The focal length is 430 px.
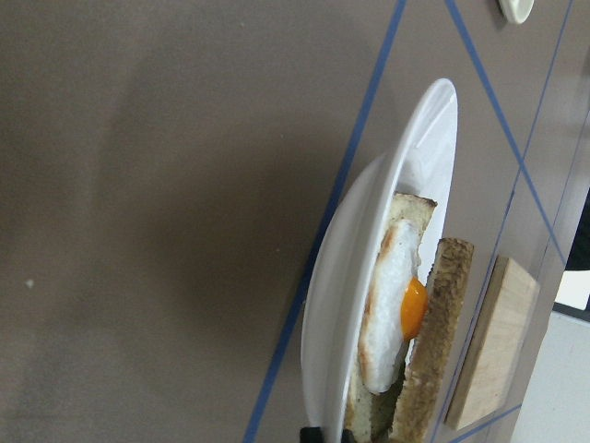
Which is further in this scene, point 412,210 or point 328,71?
point 328,71

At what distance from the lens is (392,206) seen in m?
0.18

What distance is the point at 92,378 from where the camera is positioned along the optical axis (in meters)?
0.17

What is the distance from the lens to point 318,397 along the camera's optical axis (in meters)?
0.16

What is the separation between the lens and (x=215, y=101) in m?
0.18

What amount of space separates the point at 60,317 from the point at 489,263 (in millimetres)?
588

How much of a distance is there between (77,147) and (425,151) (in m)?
0.17

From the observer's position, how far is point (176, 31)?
161mm

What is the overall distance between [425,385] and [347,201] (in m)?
0.08

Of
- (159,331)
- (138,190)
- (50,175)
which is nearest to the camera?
(50,175)

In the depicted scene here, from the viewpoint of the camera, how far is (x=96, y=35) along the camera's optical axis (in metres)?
0.14

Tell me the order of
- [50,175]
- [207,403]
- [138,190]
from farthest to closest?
1. [207,403]
2. [138,190]
3. [50,175]

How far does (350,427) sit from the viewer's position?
158 mm

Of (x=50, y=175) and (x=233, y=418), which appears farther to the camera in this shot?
(x=233, y=418)

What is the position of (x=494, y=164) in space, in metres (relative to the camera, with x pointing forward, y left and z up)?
(0.510, -0.237, 0.071)

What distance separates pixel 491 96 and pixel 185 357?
0.40 m

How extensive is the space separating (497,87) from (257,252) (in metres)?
0.35

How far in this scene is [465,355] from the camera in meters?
0.62

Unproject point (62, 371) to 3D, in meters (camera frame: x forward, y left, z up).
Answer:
(0.160, 0.087, -0.055)

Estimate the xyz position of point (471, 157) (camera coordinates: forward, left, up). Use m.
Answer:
(0.443, -0.182, 0.069)

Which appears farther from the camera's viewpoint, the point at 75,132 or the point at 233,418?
the point at 233,418

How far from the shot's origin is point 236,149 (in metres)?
0.20

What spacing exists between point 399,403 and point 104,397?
121 millimetres
